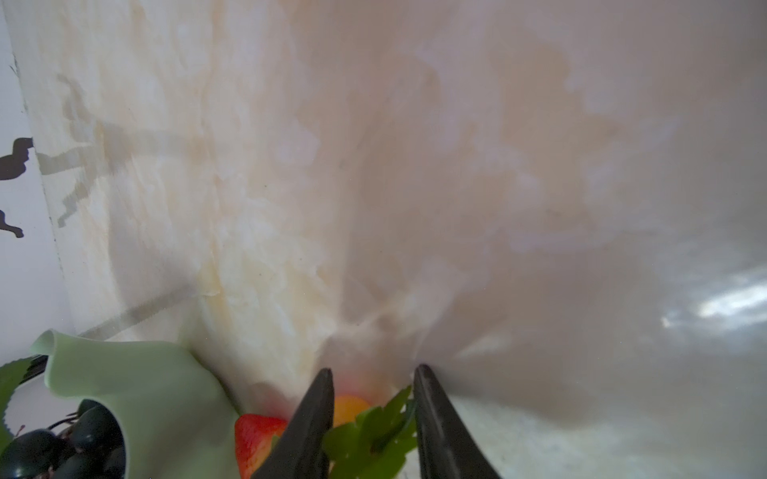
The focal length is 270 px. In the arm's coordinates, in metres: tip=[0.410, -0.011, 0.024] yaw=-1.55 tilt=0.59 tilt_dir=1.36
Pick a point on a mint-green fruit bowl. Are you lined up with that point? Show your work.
Mint-green fruit bowl: at (166, 400)
Spot straight below the gripper: (370, 381)
Offset right in the image ≈ -0.119 m
Offset up in the image ≈ -0.058 m
Image right, in the arm's axes = (cos(yaw), sin(yaw)) = (cos(-1.55), sin(-1.55)) = (0.021, -1.000)
Image up, in the arm's axes = (-sin(yaw), cos(yaw)) = (1.000, 0.021)
Move = offset right * image right + offset up * image up = -0.119 * (0.021, -1.000) + (-0.058) * (1.000, 0.021) = (-0.060, 0.118) m
Target = tip + move = (0.410, -0.011) + (-0.060, 0.118) = (0.350, 0.107) m
Distance to move = sqrt((-0.060)^2 + 0.118^2) = 0.132 m
Lined up (within 0.02 m)? 0.132 >= 0.02, so no
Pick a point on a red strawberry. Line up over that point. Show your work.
Red strawberry: at (257, 428)
Spot straight below the gripper: (370, 381)
Offset right in the image ≈ -0.075 m
Offset up in the image ≈ -0.072 m
Image right, in the arm's axes = (cos(yaw), sin(yaw)) = (cos(-1.55), sin(-1.55)) = (0.021, -1.000)
Image up, in the arm's axes = (-sin(yaw), cos(yaw)) = (1.000, 0.021)
Move = offset right * image right + offset up * image up = -0.075 * (0.021, -1.000) + (-0.072) * (1.000, 0.021) = (-0.074, 0.073) m
Target = tip + move = (0.410, -0.011) + (-0.074, 0.073) = (0.336, 0.062) m
Distance to move = sqrt((-0.074)^2 + 0.073^2) = 0.104 m
Already lined up (within 0.02 m)? 0.104 >= 0.02, so no
